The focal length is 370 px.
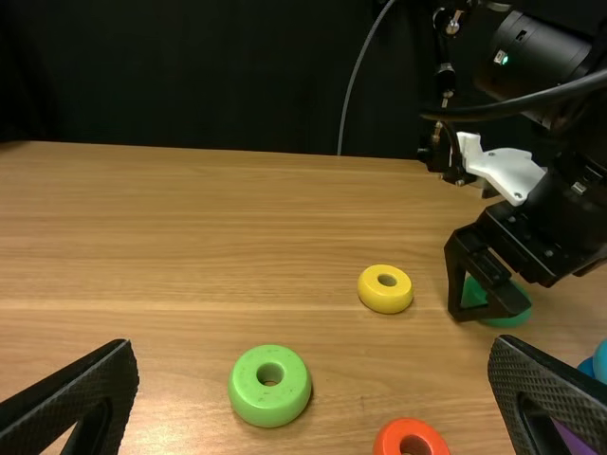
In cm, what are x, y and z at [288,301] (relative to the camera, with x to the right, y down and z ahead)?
(-1.5, 6.6, 32.1)

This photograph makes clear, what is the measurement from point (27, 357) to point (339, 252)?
27.0cm

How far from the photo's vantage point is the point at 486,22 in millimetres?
620

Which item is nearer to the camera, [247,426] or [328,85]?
[247,426]

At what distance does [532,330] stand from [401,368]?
131mm

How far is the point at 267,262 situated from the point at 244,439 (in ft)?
0.57

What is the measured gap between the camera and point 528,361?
70 mm

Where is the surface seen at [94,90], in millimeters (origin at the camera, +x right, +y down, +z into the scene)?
(-358, -228, 620)

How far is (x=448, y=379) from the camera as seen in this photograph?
10.44 inches

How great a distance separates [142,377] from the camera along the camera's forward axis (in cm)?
24.7

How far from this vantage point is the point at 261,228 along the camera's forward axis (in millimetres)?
413

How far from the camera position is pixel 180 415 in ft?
0.75

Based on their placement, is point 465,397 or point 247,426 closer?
point 247,426

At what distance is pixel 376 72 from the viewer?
2.076 feet

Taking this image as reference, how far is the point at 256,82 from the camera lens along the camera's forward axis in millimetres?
627

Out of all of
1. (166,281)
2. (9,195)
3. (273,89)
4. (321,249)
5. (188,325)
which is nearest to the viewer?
(188,325)

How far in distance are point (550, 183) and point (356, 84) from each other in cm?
46.5

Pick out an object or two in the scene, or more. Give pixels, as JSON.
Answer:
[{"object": "orange ring", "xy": [391, 437]}, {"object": "light blue ring", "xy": [602, 364]}]
